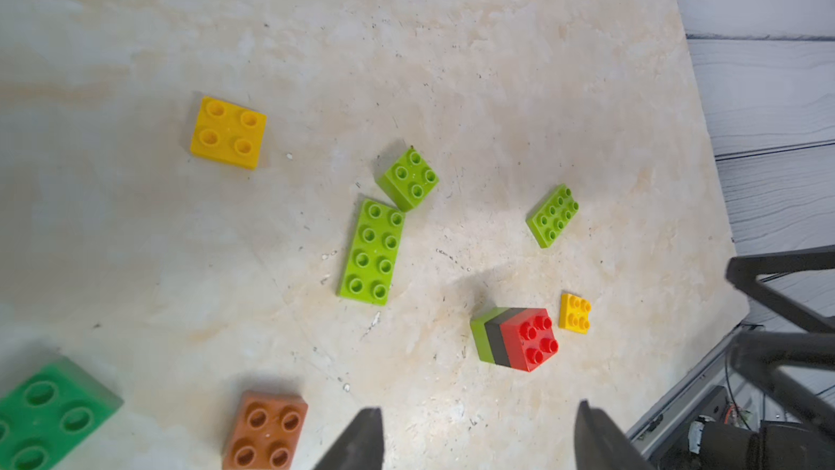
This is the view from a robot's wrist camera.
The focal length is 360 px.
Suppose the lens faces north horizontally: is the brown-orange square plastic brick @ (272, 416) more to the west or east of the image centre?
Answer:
West.
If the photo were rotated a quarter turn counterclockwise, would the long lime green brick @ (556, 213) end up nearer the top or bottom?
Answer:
Top.
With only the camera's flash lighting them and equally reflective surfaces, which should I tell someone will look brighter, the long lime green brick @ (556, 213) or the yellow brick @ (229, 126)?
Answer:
The yellow brick.
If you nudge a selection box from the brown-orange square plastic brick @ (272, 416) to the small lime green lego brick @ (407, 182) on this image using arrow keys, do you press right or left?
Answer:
Right.
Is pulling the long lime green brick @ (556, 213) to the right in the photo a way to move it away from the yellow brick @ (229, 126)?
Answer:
Yes.
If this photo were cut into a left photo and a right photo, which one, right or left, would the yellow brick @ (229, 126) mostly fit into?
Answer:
Left.
